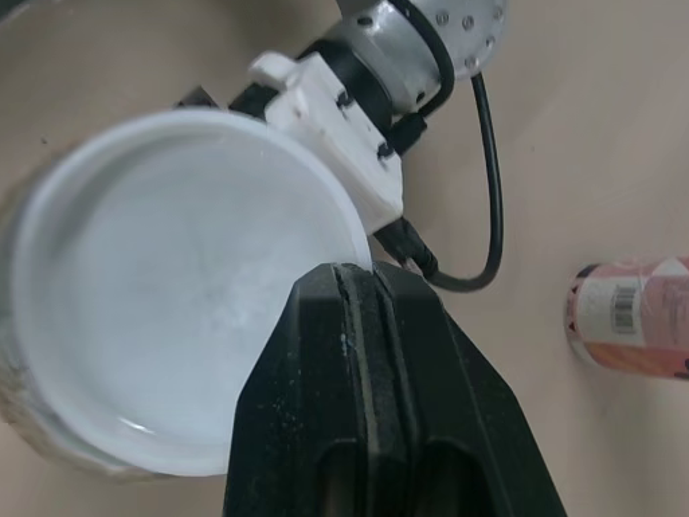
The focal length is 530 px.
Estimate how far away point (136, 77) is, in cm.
23.8
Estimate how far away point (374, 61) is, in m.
0.20
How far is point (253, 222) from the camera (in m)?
0.10
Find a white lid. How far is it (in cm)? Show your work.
Location: (167, 239)
Endpoints: (66, 421), (272, 129)
Apparent size = sqrt((272 - 66)^2 + (421 - 129)^2) = 357 px
Physical size: about 6.2 cm
Distance = focal length * physical size / apparent size = 530 * 6.2 / 357 = 9.2 cm
